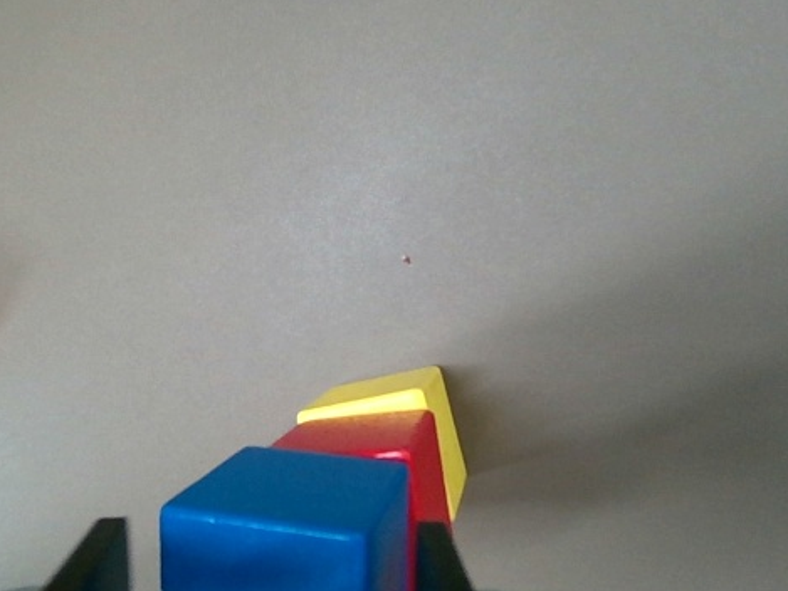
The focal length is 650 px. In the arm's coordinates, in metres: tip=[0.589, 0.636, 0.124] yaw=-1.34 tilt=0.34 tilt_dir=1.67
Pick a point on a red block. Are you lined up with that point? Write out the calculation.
Red block: pixel (385, 437)
Spot straight below the gripper: (277, 551)
Gap right in the image ≈ 0.021 m
Gap up in the image ≈ 0.022 m
Image right, in the arm's axes = (cos(yaw), sin(yaw)) = (cos(-1.34), sin(-1.34)) = (0.229, -0.973)
Image up, in the arm's axes = (-sin(yaw), cos(yaw)) = (0.973, 0.229)
Move = gap right · image right + gap up · image up = 0.021 · (0.229, -0.973) + 0.022 · (0.973, 0.229) = (0.026, -0.015) m
Goal = tip + move = (0.589, 0.636) + (0.026, -0.015) = (0.615, 0.621) m
Length of the move = √(0.026² + (-0.015)²) = 0.030 m
Lined up (within 0.02 m)? 0.030 ≥ 0.02, so no
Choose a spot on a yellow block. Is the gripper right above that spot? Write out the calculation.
Yellow block: pixel (419, 388)
Spot straight below the gripper: (277, 551)
Gap right in the image ≈ 0.022 m
Gap up in the image ≈ 0.029 m
Image right, in the arm's axes = (cos(yaw), sin(yaw)) = (cos(-1.34), sin(-1.34)) = (0.229, -0.973)
Image up, in the arm's axes = (-sin(yaw), cos(yaw)) = (0.973, 0.229)
Move = gap right · image right + gap up · image up = 0.022 · (0.229, -0.973) + 0.029 · (0.973, 0.229) = (0.033, -0.015) m
Goal = tip + move = (0.589, 0.636) + (0.033, -0.015) = (0.622, 0.621) m
Length of the move = √(0.033² + (-0.015)²) = 0.036 m
Lined up (within 0.02 m)? 0.036 ≥ 0.02, so no
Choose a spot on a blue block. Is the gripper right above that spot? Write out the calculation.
Blue block: pixel (284, 546)
Spot straight below the gripper: (277, 551)
Gap right in the image ≈ 0.015 m
Gap up in the image ≈ 0.015 m
Image right, in the arm's axes = (cos(yaw), sin(yaw)) = (cos(-1.34), sin(-1.34)) = (0.229, -0.973)
Image up, in the arm's axes = (-sin(yaw), cos(yaw)) = (0.973, 0.229)
Move = gap right · image right + gap up · image up = 0.015 · (0.229, -0.973) + 0.015 · (0.973, 0.229) = (0.018, -0.011) m
Goal = tip + move = (0.589, 0.636) + (0.018, -0.011) = (0.607, 0.625) m
Length of the move = √(0.018² + (-0.011)²) = 0.021 m
Lined up (within 0.02 m)? 0.021 ≥ 0.02, so no
